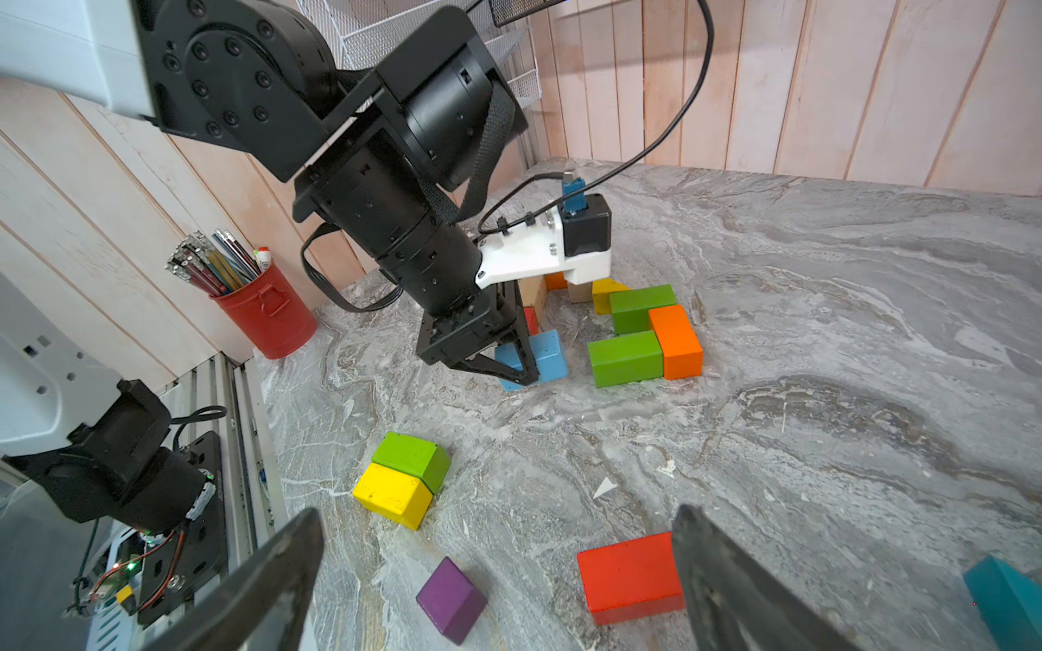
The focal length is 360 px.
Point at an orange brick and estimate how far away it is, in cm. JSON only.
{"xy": [671, 324], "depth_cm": 33.1}
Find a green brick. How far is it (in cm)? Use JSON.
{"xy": [624, 358], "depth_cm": 32.0}
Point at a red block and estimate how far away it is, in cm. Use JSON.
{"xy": [631, 581], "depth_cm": 20.5}
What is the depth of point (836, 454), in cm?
24.4
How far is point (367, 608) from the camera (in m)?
0.264
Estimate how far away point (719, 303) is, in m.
0.370
